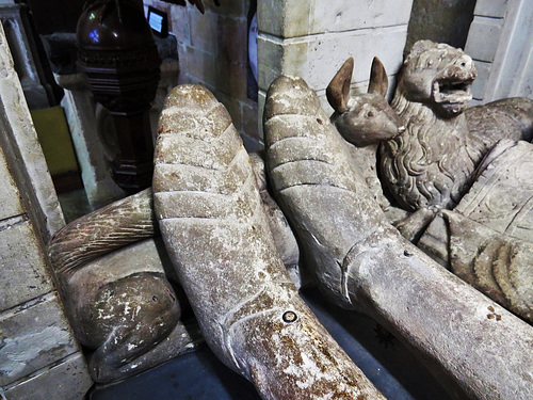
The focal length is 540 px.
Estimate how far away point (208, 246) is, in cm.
73.6
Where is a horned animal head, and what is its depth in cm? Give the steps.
Location: (362, 107)
Edges: (342, 64), (378, 141)
Size in pixels = √((378 - 342)² + (141 - 64)²) = 85 px
Actual size ≈ 14.0 cm
Distance from the camera = focal length · actual size / size in pixels = 540 · 14.0 / 85 = 88.9 cm
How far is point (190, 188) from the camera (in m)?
0.75
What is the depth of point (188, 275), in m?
0.74
